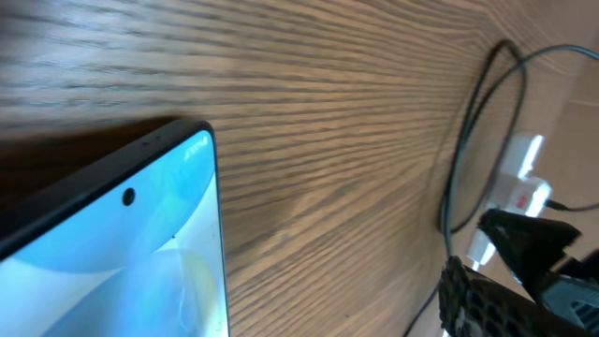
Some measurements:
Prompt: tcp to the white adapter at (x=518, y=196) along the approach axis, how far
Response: 276 millimetres.

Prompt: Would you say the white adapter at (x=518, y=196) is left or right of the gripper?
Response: Right.

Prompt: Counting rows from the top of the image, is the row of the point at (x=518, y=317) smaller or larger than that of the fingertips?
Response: Larger.

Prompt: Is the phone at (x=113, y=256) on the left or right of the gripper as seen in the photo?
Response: Left.

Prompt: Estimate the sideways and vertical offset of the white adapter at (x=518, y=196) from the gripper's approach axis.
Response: Right by 292 millimetres, then down by 138 millimetres.

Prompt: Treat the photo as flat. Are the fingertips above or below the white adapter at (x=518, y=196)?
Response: Below.

